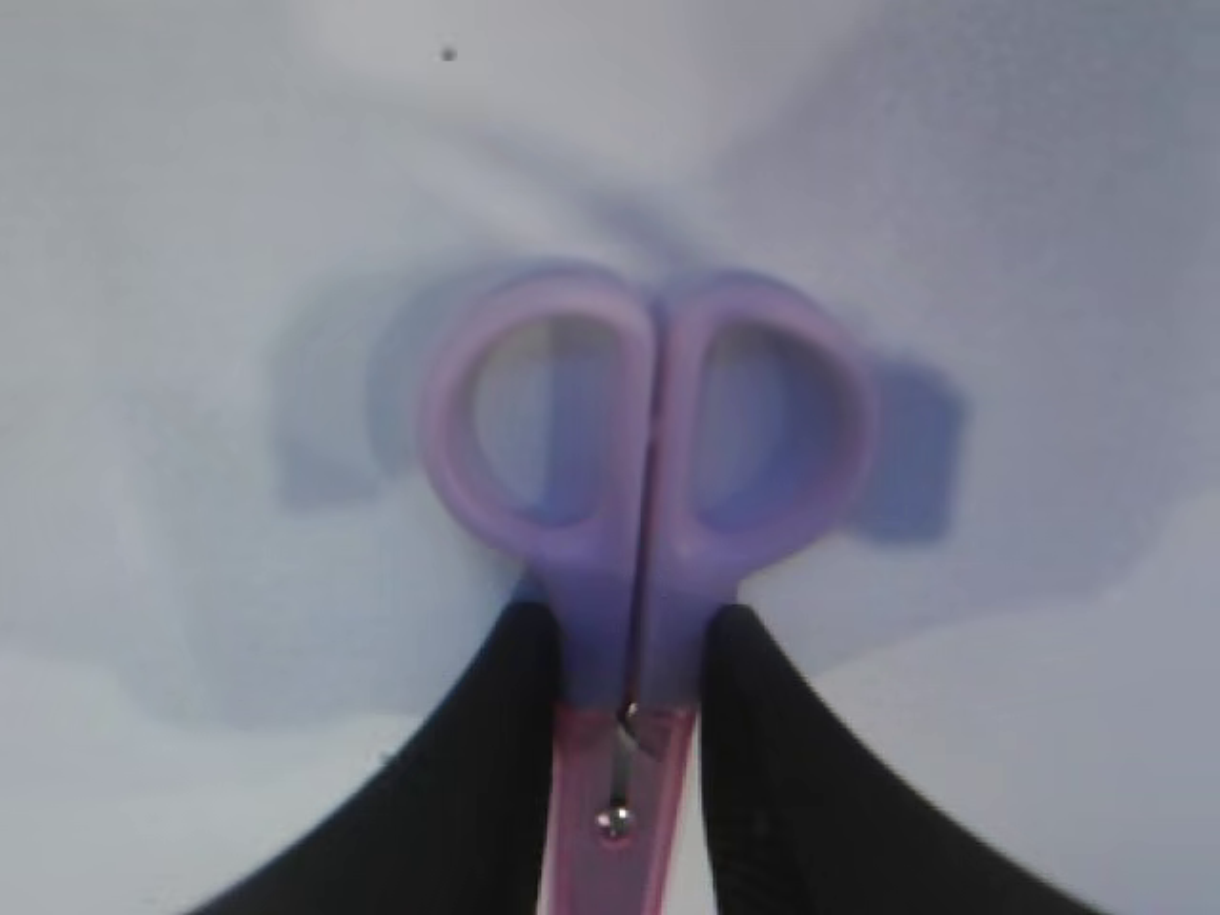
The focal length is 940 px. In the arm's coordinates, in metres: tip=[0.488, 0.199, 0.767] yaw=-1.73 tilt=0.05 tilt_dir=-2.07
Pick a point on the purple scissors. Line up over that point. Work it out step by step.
Purple scissors: at (639, 460)
Where the gripper would land: (629, 673)
Error right in the picture ~ 0.000 m
Error up in the picture ~ 0.029 m
Picture right, in the arm's axes = (cos(yaw), sin(yaw)) = (cos(-1.73), sin(-1.73)) = (-0.159, -0.987)
Picture up, in the arm's axes = (-sin(yaw), cos(yaw)) = (0.987, -0.159)
Move = error right * picture right + error up * picture up = 0.000 * (-0.159, -0.987) + 0.029 * (0.987, -0.159) = (0.029, -0.005) m
Goal = tip + move = (0.488, 0.199) + (0.029, -0.005) = (0.517, 0.194) m
Length of the move = sqrt(0.029**2 + (-0.005)**2) = 0.029 m
Lined up before moving (within 0.02 m)? 0.029 >= 0.02, so no
